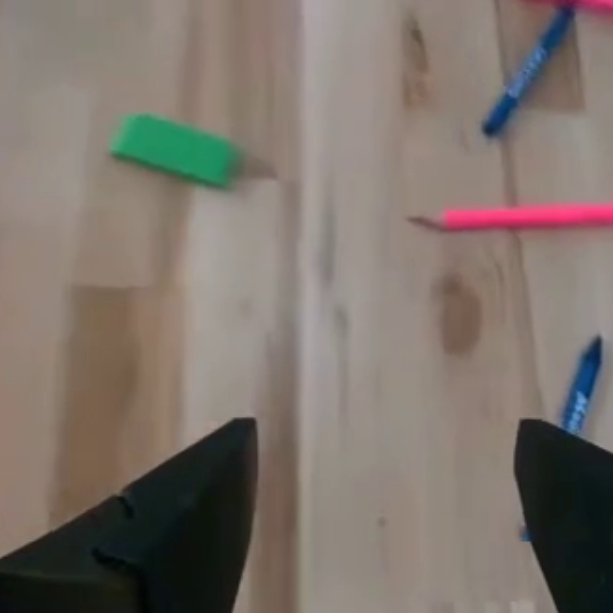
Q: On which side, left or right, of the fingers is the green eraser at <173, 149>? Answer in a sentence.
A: For alignment with the green eraser at <173, 149>, the direction of travel is left.
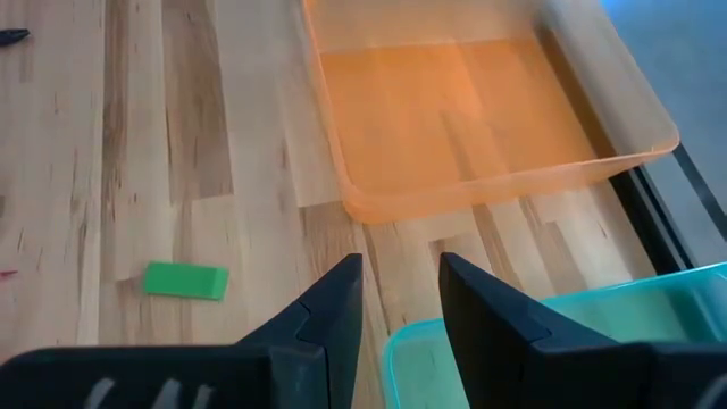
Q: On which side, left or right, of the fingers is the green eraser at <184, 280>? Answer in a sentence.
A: For alignment with the green eraser at <184, 280>, the direction of travel is left.
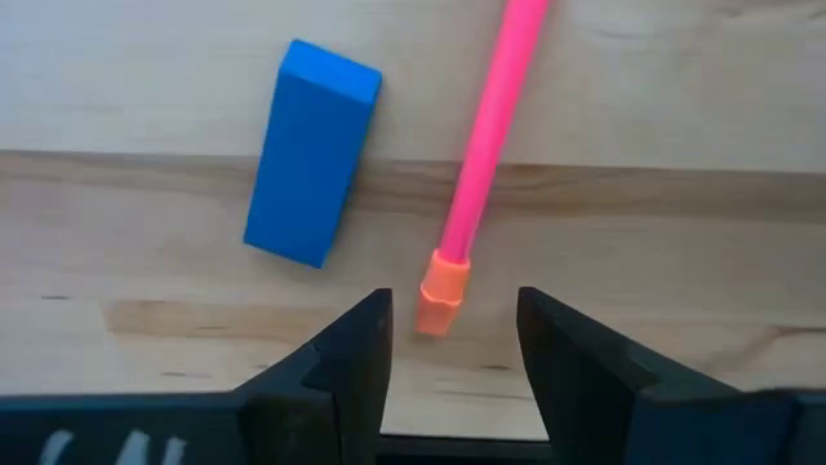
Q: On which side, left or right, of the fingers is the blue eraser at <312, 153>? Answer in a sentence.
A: For alignment with the blue eraser at <312, 153>, the direction of travel is left.
